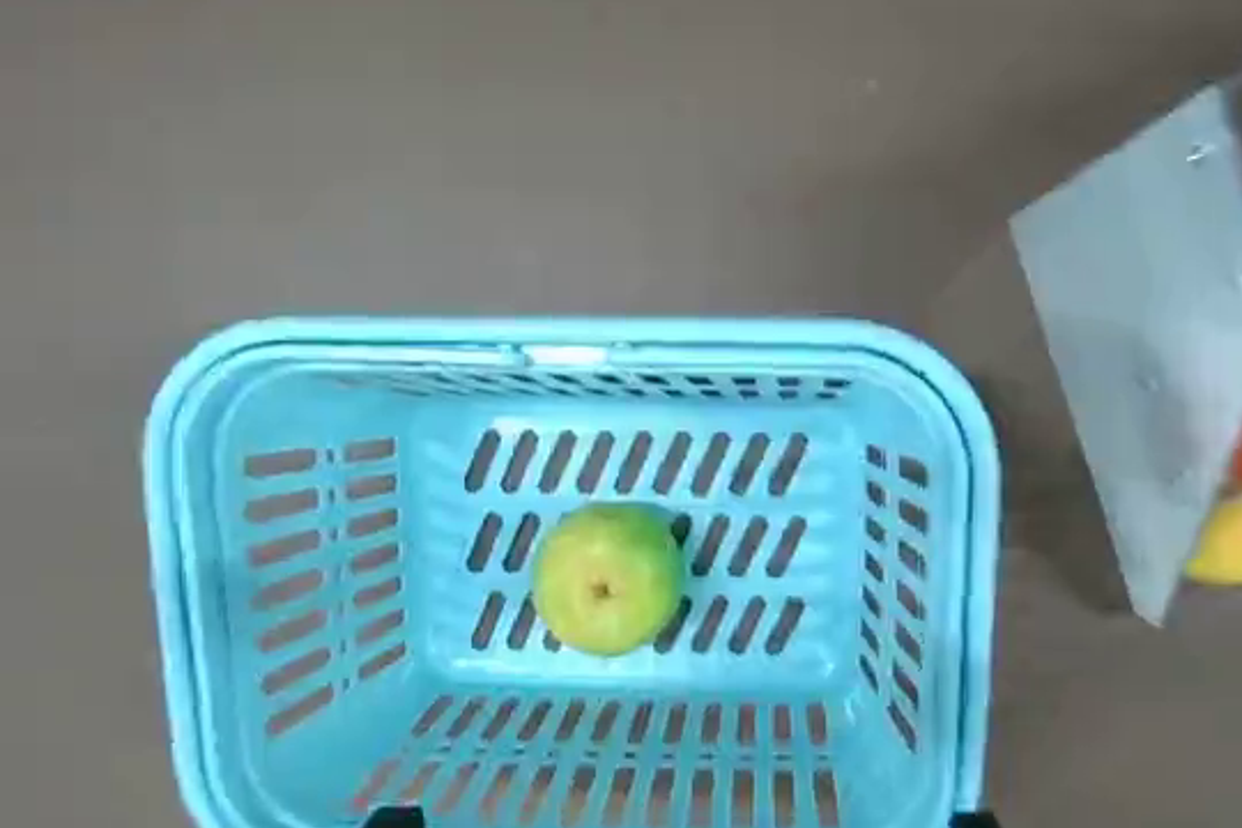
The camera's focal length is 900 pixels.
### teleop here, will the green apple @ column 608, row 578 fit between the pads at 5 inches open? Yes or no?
yes

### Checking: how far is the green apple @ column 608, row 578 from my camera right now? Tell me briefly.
About 17.7 inches from the camera.

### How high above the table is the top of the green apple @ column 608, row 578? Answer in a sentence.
Its top is 2.6 inches up.

